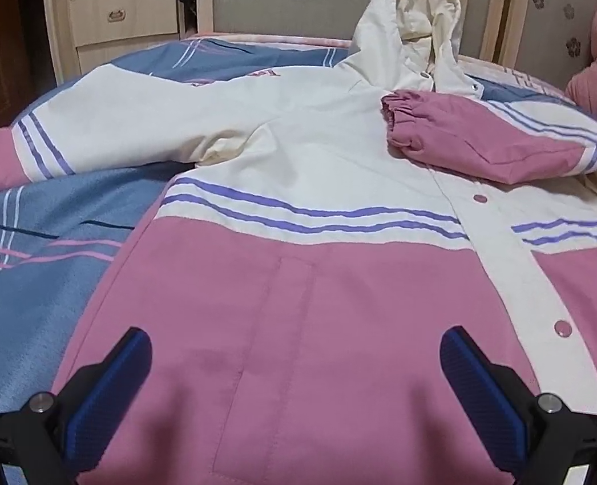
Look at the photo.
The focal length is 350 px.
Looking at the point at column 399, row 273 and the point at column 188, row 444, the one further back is the point at column 399, row 273.
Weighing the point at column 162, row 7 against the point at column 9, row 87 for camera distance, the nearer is the point at column 162, row 7.
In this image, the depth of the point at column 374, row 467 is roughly 13 cm.
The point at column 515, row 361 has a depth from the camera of 17 cm.
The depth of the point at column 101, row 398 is 7 cm.
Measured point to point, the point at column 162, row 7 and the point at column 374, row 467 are 126 cm apart.
